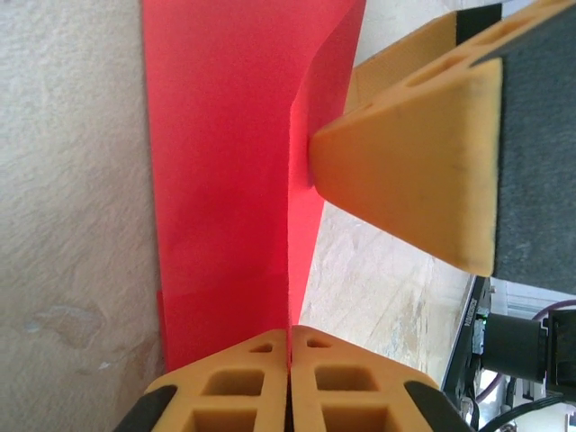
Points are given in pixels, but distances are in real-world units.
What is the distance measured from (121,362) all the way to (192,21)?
8.8 cm

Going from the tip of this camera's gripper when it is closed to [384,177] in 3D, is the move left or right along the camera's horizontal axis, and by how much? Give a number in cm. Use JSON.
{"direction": "right", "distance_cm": 1.8}

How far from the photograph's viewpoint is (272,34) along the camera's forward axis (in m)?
0.115

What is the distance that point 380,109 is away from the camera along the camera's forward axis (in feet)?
0.210

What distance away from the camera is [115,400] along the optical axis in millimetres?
81

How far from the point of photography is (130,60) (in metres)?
0.082

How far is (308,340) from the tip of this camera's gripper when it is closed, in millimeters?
13

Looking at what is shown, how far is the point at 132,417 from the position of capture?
5.5 cm

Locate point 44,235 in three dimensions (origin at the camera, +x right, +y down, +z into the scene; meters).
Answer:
(-0.048, 0.004, 0.069)

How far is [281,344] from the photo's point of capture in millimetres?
80

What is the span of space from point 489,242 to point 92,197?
7.8 centimetres

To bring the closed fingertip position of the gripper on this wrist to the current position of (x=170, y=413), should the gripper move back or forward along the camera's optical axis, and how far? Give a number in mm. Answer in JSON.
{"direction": "back", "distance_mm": 38}

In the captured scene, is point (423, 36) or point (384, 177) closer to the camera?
point (384, 177)

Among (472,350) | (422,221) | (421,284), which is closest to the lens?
(422,221)

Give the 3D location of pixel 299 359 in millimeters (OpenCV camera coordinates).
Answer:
(3, 30, 73)

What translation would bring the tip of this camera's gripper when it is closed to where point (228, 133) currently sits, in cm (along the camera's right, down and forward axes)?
(-1.7, -5.8, 0.9)

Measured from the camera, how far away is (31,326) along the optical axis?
0.068 metres

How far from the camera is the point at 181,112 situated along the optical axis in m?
0.091

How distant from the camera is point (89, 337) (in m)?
0.076

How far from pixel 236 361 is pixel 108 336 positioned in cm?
3.1

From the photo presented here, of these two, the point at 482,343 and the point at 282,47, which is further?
the point at 482,343

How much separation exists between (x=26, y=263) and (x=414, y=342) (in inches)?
9.83

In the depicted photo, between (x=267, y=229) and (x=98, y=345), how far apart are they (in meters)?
0.056

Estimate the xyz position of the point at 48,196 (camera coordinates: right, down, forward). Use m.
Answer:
(-0.047, -0.003, 0.069)

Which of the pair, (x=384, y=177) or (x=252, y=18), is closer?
(x=384, y=177)

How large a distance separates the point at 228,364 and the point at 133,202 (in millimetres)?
43

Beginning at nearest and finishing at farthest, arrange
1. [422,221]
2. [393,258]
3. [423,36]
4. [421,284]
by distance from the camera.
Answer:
[422,221]
[423,36]
[393,258]
[421,284]
